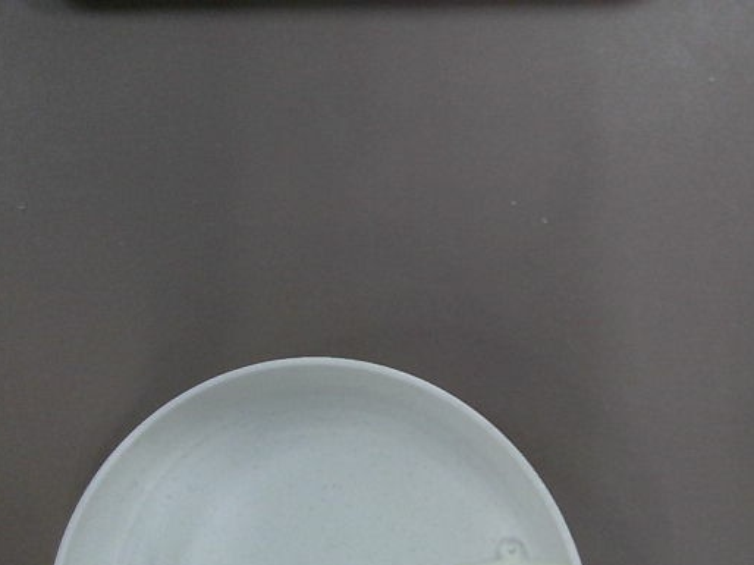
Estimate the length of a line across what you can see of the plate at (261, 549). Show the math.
Real size ≈ 18.4 cm
Opposite edges: (66, 531), (568, 531)
Apparent size = 568 − 66 = 502 px
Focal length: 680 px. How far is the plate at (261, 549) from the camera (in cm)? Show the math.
Distance = focal length × real size ÷ apparent size = 680 × 18.4 ÷ 502 = 24.9 cm
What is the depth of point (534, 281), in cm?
27.1
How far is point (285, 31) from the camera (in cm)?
28.9
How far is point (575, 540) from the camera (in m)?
0.262
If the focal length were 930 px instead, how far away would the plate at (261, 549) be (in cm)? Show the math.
Distance = focal length × real size ÷ apparent size = 930 × 18.4 ÷ 502 = 34.1 cm
